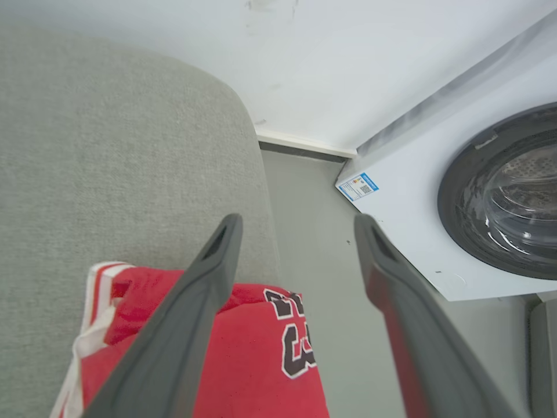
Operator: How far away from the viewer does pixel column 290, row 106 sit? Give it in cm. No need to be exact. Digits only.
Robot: 69
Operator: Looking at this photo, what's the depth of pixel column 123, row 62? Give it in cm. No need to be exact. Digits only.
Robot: 26
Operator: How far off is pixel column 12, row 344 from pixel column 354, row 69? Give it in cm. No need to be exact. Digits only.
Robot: 66
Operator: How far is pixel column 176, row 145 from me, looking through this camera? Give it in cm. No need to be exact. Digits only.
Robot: 26
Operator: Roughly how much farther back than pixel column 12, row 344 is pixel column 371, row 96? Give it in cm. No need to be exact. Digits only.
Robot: 53
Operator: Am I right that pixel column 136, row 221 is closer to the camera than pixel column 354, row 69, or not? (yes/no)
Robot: Yes
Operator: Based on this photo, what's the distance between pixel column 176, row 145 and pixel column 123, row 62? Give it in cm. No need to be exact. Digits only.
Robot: 9
